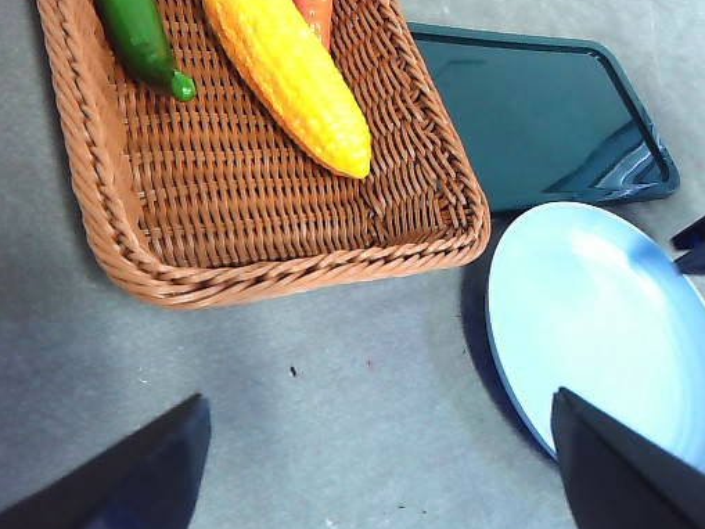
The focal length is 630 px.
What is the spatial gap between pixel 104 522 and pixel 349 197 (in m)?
0.290

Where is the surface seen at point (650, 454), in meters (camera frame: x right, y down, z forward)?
(0.044, 0.028, 0.091)

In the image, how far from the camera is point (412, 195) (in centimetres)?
35.4

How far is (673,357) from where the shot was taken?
17.28 inches

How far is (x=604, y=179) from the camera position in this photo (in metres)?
0.496

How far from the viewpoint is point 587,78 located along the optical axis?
55.2 centimetres

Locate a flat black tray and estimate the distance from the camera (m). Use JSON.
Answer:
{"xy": [539, 112], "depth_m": 0.498}

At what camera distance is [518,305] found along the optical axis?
1.301 feet

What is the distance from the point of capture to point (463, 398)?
350mm

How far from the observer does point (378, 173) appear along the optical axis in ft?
1.207

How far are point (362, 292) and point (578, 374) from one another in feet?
0.502

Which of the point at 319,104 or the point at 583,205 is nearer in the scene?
the point at 319,104

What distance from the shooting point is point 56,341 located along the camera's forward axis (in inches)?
10.92

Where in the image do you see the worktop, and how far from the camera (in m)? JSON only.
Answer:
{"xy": [344, 409], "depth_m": 0.318}

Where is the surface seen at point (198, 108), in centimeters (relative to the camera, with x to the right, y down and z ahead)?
(-8.4, -8.5, 34.7)

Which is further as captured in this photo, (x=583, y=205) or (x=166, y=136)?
(x=583, y=205)

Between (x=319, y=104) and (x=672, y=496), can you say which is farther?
(x=319, y=104)

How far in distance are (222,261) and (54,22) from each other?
4.91 inches

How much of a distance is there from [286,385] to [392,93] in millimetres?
179
